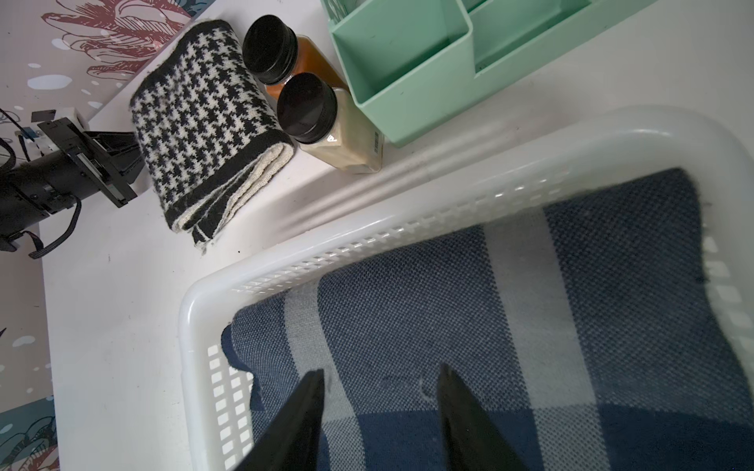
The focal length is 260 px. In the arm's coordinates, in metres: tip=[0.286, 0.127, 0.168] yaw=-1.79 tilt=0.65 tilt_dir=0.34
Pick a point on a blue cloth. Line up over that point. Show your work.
Blue cloth: at (556, 300)
Going straight down, the gripper lands at: (423, 329)
Gap right in the picture ≈ 0.069 m
Gap up in the picture ≈ 0.022 m
Picture right, in the arm's axes = (cos(yaw), sin(yaw)) = (cos(-1.79), sin(-1.79)) = (-0.217, -0.976)
Picture up, in the arm's axes = (-sin(yaw), cos(yaw)) = (0.976, -0.217)
Move = gap right × picture right + gap up × picture up = 0.069 × (-0.217, -0.976) + 0.022 × (0.976, -0.217) = (0.006, -0.072) m
Goal = tip + move = (0.286, 0.127) + (0.006, -0.072) = (0.292, 0.055) m
Length of the move = √(0.006² + (-0.072)²) = 0.072 m
Already lined up (within 0.02 m)? 0.072 ≥ 0.02, so no
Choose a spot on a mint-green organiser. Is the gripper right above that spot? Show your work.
Mint-green organiser: at (459, 62)
Going straight down, the gripper lands at: (423, 329)
Gap right in the picture ≈ 0.022 m
Gap up in the picture ≈ 0.166 m
Picture right, in the arm's axes = (cos(yaw), sin(yaw)) = (cos(-1.79), sin(-1.79)) = (-0.217, -0.976)
Picture up, in the arm's axes = (-sin(yaw), cos(yaw)) = (0.976, -0.217)
Move = gap right × picture right + gap up × picture up = 0.022 × (-0.217, -0.976) + 0.166 × (0.976, -0.217) = (0.157, -0.057) m
Goal = tip + move = (0.286, 0.127) + (0.157, -0.057) = (0.443, 0.070) m
Length of the move = √(0.157² + (-0.057)²) = 0.167 m
Lined up (within 0.02 m)? 0.167 ≥ 0.02, so no
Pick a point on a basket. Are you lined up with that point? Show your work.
Basket: at (637, 141)
Going straight down, the gripper lands at: (423, 329)
Gap right in the picture ≈ 0.101 m
Gap up in the picture ≈ 0.091 m
Picture right, in the arm's axes = (cos(yaw), sin(yaw)) = (cos(-1.79), sin(-1.79)) = (-0.217, -0.976)
Picture up, in the arm's axes = (-sin(yaw), cos(yaw)) = (0.976, -0.217)
Move = gap right × picture right + gap up × picture up = 0.101 × (-0.217, -0.976) + 0.091 × (0.976, -0.217) = (0.067, -0.118) m
Goal = tip + move = (0.286, 0.127) + (0.067, -0.118) = (0.353, 0.009) m
Length of the move = √(0.067² + (-0.118)²) = 0.136 m
Lined up (within 0.02 m)? 0.136 ≥ 0.02, so no
